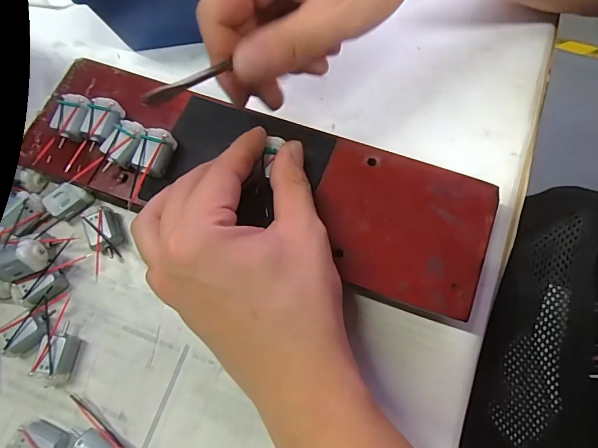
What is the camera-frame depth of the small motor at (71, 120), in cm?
24.9
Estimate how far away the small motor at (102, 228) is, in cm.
25.1
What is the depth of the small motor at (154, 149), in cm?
23.7
